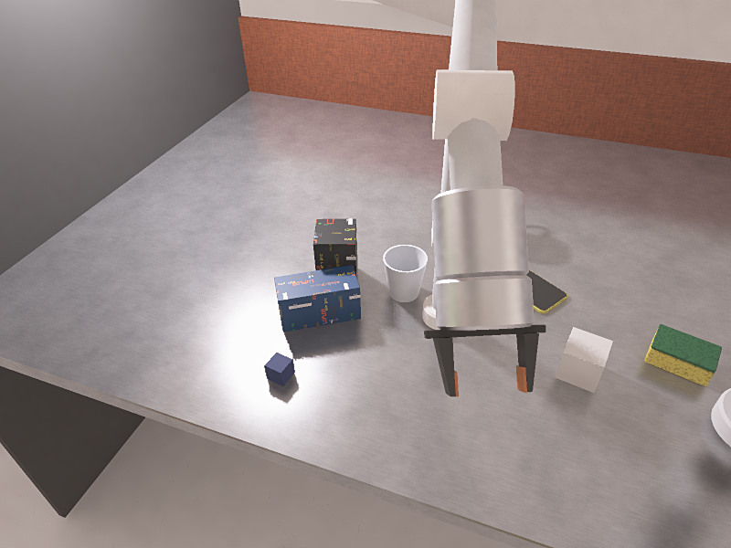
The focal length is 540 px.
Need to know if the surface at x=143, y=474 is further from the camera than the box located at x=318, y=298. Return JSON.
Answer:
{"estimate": true}
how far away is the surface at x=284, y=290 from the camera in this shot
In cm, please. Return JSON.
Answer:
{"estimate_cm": 91.4}
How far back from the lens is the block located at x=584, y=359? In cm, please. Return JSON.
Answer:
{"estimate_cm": 80.8}
